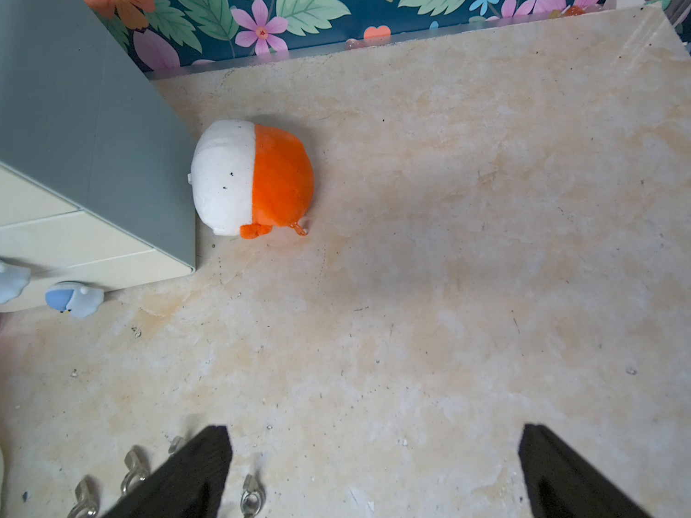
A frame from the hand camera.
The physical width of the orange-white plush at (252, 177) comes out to 0.093 m.
